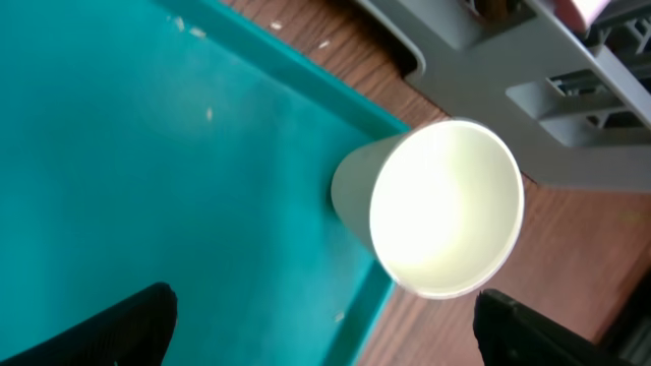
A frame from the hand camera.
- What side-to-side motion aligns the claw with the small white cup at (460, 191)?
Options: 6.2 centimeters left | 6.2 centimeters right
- 6.2 centimeters right
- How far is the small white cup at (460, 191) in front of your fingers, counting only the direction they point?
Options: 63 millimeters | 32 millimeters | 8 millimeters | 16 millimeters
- 63 millimeters
